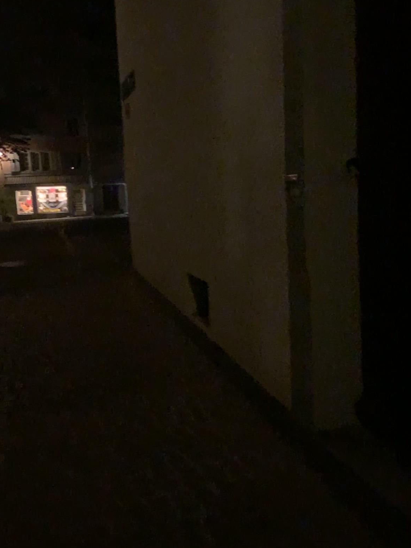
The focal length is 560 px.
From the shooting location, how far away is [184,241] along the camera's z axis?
4.73m

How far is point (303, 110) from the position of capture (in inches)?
98.7

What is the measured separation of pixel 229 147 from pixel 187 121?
0.98 meters

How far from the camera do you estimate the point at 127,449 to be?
118 inches

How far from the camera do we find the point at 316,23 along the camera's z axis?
8.03ft

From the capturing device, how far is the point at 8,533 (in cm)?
236

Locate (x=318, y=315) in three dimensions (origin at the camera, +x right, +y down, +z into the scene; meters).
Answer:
(0.55, 0.20, 2.73)

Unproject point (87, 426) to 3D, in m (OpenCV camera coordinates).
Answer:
(-0.68, 0.88, 3.28)

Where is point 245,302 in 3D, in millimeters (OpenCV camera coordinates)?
(248, 176, 3474)

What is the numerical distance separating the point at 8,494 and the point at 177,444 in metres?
0.87

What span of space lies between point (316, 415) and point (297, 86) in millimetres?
1582

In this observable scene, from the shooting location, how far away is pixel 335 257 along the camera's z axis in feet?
8.75

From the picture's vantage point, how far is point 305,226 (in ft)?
8.63

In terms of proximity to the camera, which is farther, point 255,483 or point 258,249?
point 258,249

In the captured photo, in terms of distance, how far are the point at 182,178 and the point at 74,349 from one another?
1676mm

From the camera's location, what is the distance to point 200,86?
4.01m

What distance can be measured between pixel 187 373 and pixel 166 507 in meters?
1.56

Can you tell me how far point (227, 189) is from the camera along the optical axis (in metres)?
3.65

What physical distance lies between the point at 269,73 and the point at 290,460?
1941mm
